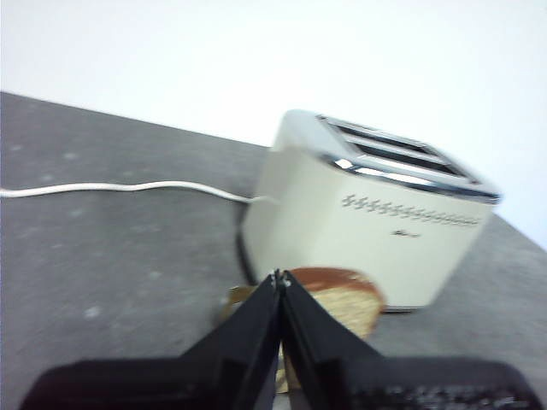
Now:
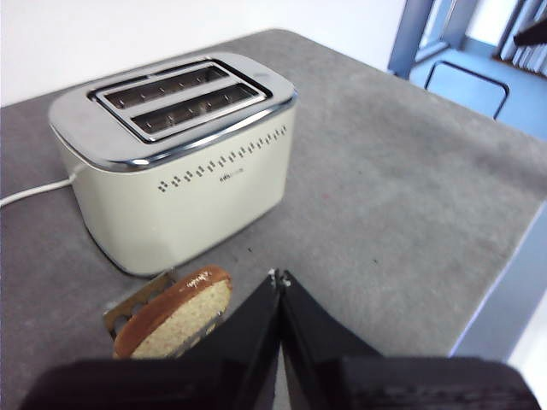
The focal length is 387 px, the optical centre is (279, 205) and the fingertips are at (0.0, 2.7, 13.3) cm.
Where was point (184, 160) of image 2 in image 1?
[379, 186]
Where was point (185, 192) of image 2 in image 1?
[359, 221]
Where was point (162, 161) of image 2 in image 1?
[360, 176]
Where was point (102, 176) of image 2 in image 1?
[305, 163]
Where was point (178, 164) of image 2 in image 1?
[372, 186]
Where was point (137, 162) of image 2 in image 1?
[340, 164]
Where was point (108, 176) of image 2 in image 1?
[310, 163]
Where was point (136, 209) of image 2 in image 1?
[311, 210]
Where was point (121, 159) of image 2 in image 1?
[331, 154]
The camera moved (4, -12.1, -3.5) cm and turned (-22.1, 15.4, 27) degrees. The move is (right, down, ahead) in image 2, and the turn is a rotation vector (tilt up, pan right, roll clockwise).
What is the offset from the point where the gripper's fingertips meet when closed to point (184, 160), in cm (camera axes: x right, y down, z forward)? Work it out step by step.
Same point in image 1: (379, 186)
Lens distortion: small
Corrected for the turn = (379, 186) rotated by (22.1, -15.4, -27) degrees = (222, 9)
Parallax in y = 9 - 160 = -151 px
Pixels from centre = 9 - 205 = -196 px
Depth = (focal length · move down - pixels from centre · move ahead) / parallax = (387 · (-12.1) - (-196) · (-3.5)) / (-151) = (-4682.7 - 686) / (-151) = -5368.7 / (-151) = 35.6 cm
Right of the camera = (x - centre x) · depth / focal length = (184 - 279) · 35.6 / 387 = -8.7 cm
Down from the camera = (y - centre y) · depth / focal length = (160 - 205) · 35.6 / 387 = -4.1 cm
From the fingertips = (right, down, depth) - fingertips = (-8.7, -4.1, 35.6) - (0.0, 2.7, 13.3) = (-8.7, -6.8, 22.3) cm
Between the fingers? no
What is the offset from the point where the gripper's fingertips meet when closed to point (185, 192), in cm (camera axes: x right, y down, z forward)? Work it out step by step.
Same point in image 1: (359, 221)
Lens distortion: small
Corrected for the turn = (359, 221) rotated by (22.1, -15.4, -27) degrees = (220, 56)
Parallax in y = 56 - 192 = -136 px
Pixels from centre = 56 - 205 = -149 px
Depth = (focal length · move down - pixels from centre · move ahead) / parallax = (387 · (-12.1) - (-149) · (-3.5)) / (-136) = (-4682.7 - 521.5) / (-136) = -5204.2 / (-136) = 38.3 cm
Right of the camera = (x - centre x) · depth / focal length = (185 - 279) · 38.3 / 387 = -9.3 cm
Down from the camera = (y - centre y) · depth / focal length = (192 - 205) · 38.3 / 387 = -1.3 cm
From the fingertips = (right, down, depth) - fingertips = (-9.3, -1.3, 38.3) - (0.0, 2.7, 13.3) = (-9.3, -4.0, 25.0) cm
Between the fingers? no
